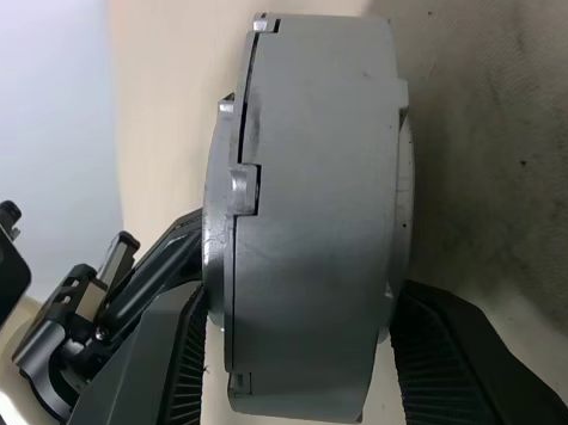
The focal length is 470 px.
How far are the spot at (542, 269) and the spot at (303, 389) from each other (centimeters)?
~5.3 cm.

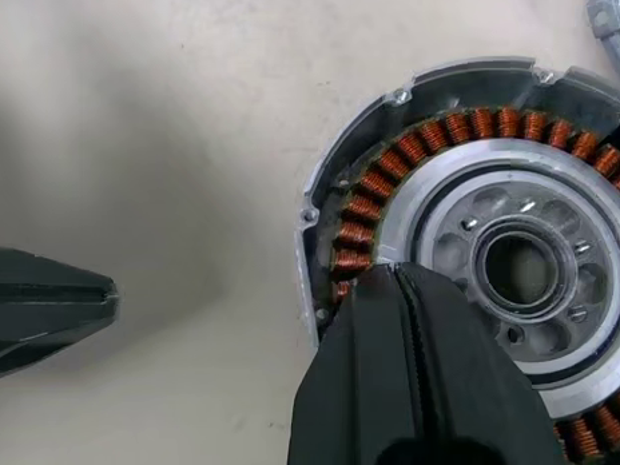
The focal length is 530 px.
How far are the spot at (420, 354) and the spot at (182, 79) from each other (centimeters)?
~10.8 cm.

